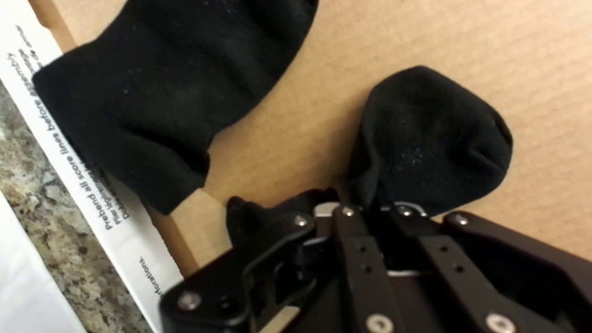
[request] What's the depth of the smaller-looking sock located at (434, 144) in this frame?
[a] 339 millimetres
[b] 159 millimetres
[reply] [b]
[request] What's the depth of pixel (241, 61) in this frame?
[a] 345 millimetres
[b] 164 millimetres
[reply] [b]
[request] What's the depth of pixel (96, 206) in this frame?
[a] 166 millimetres
[b] 693 millimetres
[c] 340 millimetres
[reply] [a]
[request] What's the depth of pixel (289, 158) in this frame?
[a] 185 millimetres
[b] 330 millimetres
[reply] [a]
[request] What's the depth of pixel (72, 278) in this frame?
[a] 217 millimetres
[b] 155 millimetres
[reply] [a]
